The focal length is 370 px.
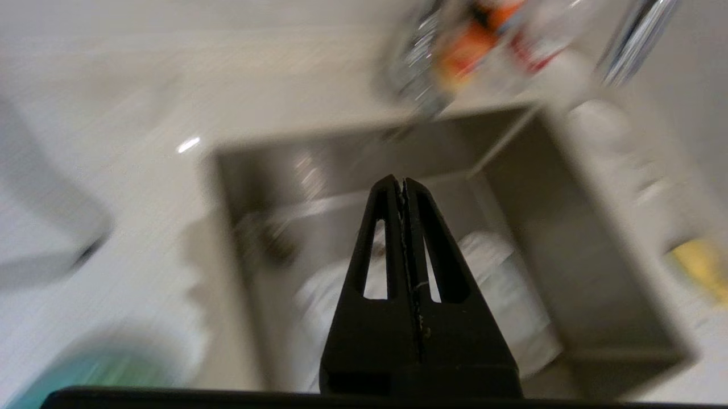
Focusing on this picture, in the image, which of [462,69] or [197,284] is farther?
[462,69]

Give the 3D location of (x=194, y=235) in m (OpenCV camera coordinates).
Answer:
(-0.166, 0.030, 0.355)

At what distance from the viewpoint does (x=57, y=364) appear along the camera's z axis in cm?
28.7

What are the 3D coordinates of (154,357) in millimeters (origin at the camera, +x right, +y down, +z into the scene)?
(-178, 129, 305)

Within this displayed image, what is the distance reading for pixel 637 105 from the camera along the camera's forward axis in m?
0.567

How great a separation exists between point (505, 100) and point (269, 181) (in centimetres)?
36.1

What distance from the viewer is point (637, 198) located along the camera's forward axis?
0.521m

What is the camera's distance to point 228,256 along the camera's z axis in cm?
35.7

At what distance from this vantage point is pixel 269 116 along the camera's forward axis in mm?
432

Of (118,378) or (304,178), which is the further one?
(304,178)

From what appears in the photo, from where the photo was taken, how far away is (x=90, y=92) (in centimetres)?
38.4

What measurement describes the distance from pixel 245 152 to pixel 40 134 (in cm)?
19.6

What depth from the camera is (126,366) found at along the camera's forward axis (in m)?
0.297

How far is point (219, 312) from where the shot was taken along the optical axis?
333 millimetres

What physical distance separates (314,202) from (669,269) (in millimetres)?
482

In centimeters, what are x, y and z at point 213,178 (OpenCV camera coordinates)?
(-16.0, -2.8, 38.6)

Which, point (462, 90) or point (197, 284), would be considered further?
point (462, 90)

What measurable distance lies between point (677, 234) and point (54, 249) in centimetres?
73.9

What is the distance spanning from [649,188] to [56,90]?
76.3 cm

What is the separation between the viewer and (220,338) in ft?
1.063

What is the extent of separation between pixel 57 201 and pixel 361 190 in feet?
1.097
